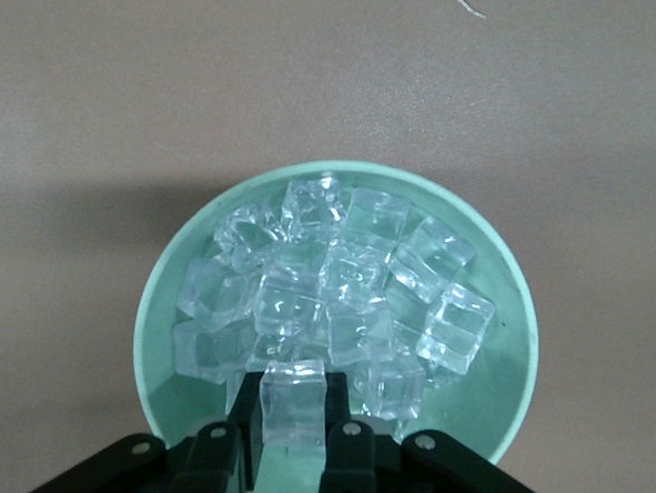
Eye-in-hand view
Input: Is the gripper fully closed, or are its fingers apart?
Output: The fingers are partly open, with a clear cube between them.
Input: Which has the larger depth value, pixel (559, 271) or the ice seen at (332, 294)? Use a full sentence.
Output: Between the ice seen at (332, 294) and pixel (559, 271), the one that lies farther from the camera is pixel (559, 271).
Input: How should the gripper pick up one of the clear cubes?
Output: Grip it gently but firmly on two opposite flat sides, since its smooth surface may be slippery.
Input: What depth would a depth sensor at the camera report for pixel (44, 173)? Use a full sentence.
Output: The estimated depth of pixel (44, 173) from the camera is 183 millimeters.
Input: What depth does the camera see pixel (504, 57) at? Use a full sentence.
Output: The depth of pixel (504, 57) is 177 millimeters.
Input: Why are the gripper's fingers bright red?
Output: They aren't red; they're black.
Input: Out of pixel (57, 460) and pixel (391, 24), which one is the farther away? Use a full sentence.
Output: Between pixel (57, 460) and pixel (391, 24), the object deeper in the scene is pixel (57, 460).
